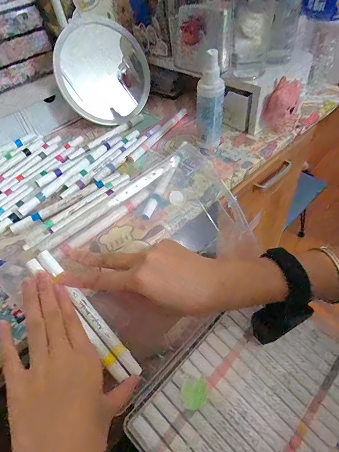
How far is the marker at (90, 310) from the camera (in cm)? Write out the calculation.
Edge pixels: (40, 252), (139, 375)
Physical size parallel to the image plane ~ 16.5 cm
Apparent size = sqrt((139 - 40)**2 + (375 - 252)**2) = 158 px
Focal length ~ 280 px
Distance = focal length * physical size / apparent size = 280 * 16.5 / 158 = 29.2 cm
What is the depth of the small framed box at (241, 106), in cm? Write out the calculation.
Edge pixels: (243, 81), (240, 131)
Physical size parallel to the image plane ~ 7.9 cm
Apparent size = sqrt((243 - 240)**2 + (131 - 81)**2) = 50 px
Distance = focal length * physical size / apparent size = 280 * 7.9 / 50 = 44.2 cm
